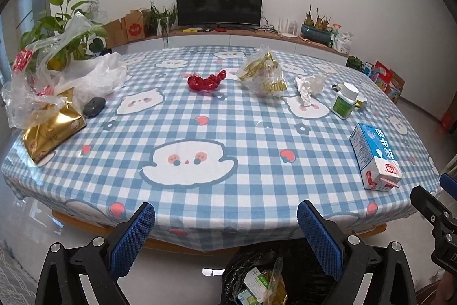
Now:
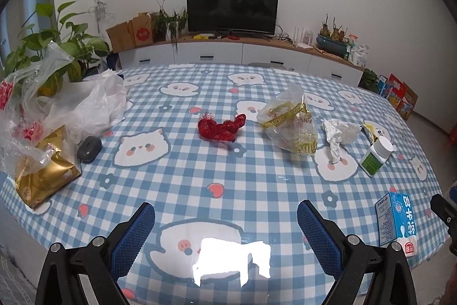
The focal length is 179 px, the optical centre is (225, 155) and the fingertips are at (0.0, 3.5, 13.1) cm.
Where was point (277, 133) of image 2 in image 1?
[252, 81]
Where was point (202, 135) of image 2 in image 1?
[191, 87]
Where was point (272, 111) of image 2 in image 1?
[247, 67]
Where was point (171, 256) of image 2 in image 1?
[162, 168]
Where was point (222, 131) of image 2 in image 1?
[208, 83]
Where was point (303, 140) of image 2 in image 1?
[272, 81]
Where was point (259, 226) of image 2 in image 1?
[238, 142]
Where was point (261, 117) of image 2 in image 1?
[239, 73]
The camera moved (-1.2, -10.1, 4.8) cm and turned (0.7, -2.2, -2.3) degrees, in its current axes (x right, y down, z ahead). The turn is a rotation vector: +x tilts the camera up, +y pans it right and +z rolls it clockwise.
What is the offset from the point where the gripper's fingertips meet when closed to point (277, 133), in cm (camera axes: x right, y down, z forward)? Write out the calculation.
Same point in image 1: (252, 81)
Lens distortion: too large to triangulate
Depth by eye ≈ 27.0 cm
Right of the camera ≈ 8.2 cm
Down from the camera ≈ -3.5 cm
Offset = (right, down, depth) - fingertips = (8.2, -3.5, 27.0) - (0.0, 3.5, 13.1) = (8.2, -7.0, 13.9) cm
Between the fingers? no
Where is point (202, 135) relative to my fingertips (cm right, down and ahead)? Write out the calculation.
Same point in image 1: (191, 87)
Lens distortion: too large to triangulate
Depth by eye ≈ 28.9 cm
Right of the camera ≈ -3.7 cm
Down from the camera ≈ -3.4 cm
Offset = (right, down, depth) - fingertips = (-3.7, -3.4, 28.9) - (0.0, 3.5, 13.1) = (-3.7, -6.9, 15.8) cm
Between the fingers? no
